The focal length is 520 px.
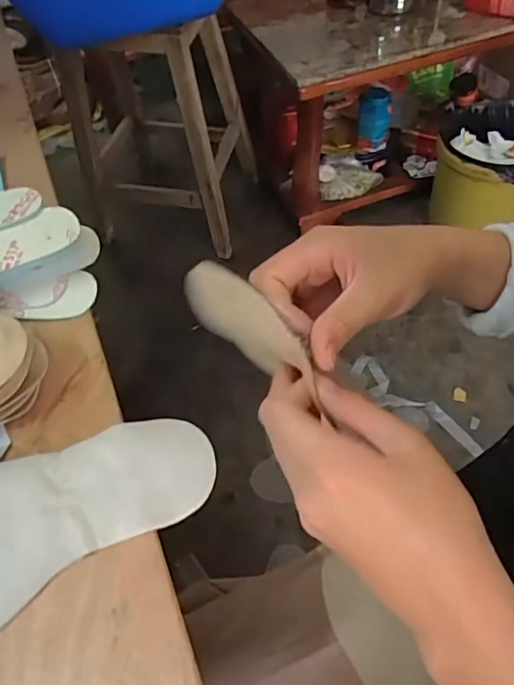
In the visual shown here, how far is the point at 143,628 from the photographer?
0.979 ft

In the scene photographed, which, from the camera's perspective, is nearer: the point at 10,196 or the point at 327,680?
the point at 327,680

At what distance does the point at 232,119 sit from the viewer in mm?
1327

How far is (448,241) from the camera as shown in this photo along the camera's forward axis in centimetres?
31.5

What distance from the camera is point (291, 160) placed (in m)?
1.436

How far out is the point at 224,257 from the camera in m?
1.401

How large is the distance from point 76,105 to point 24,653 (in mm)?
1287

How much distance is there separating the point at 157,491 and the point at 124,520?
2.6 centimetres

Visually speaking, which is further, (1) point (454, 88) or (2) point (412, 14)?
(1) point (454, 88)

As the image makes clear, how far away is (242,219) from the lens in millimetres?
1567

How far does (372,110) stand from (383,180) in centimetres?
17.7

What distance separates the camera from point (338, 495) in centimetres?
22.2

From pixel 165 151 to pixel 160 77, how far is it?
12.17 inches

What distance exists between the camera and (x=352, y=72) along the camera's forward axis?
106.0 centimetres

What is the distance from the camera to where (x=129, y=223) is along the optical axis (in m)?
1.464

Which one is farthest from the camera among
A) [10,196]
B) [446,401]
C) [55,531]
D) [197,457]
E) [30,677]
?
[446,401]

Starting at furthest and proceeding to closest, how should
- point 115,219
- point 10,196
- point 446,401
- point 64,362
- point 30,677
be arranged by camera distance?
1. point 115,219
2. point 446,401
3. point 10,196
4. point 64,362
5. point 30,677

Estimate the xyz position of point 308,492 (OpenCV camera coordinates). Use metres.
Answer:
(0.022, 0.064, 0.226)

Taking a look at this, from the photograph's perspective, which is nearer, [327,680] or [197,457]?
[197,457]

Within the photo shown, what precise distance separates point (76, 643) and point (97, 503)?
0.075 meters

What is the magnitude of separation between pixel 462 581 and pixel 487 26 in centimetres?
125.3

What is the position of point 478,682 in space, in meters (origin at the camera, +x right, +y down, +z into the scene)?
(0.088, 0.135, 0.213)

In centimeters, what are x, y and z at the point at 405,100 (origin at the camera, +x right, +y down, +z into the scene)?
(39.6, -64.7, 133.7)
